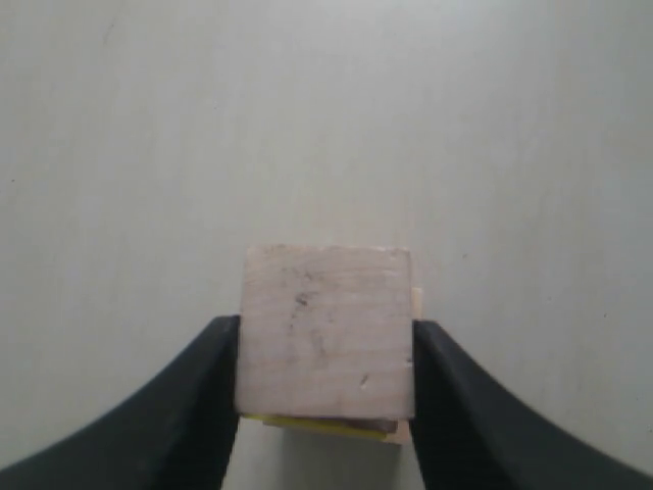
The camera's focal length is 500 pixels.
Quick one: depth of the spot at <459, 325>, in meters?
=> Maybe 0.350 meters.
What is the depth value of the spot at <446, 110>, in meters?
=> 0.404 meters, roughly.
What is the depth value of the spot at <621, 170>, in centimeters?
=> Roughly 37.6 centimeters.
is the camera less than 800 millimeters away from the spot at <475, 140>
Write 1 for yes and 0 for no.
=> 1
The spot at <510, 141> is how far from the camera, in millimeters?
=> Roughly 391 millimeters.
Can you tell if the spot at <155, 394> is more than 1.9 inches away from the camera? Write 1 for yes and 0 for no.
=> 1
